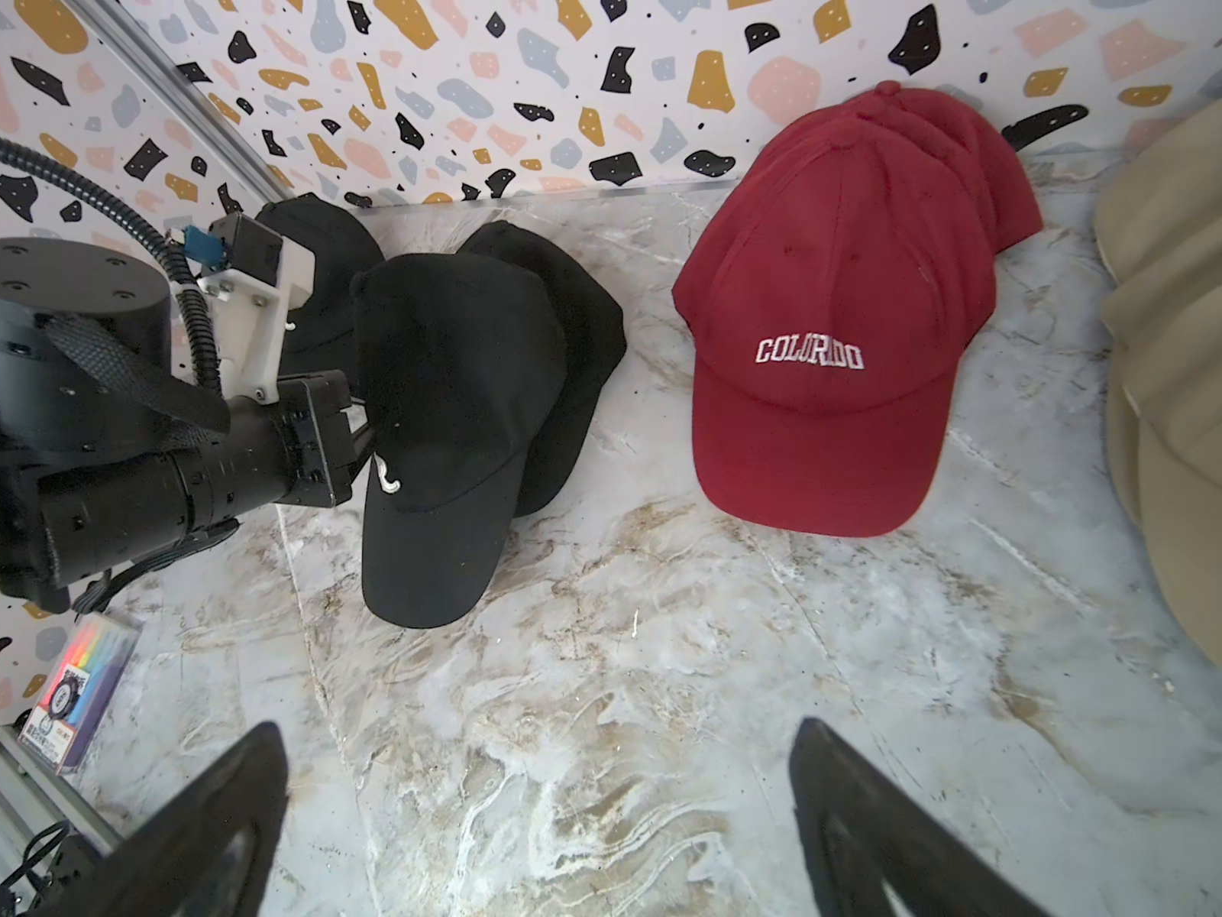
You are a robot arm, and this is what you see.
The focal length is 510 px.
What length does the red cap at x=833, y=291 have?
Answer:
312 millimetres
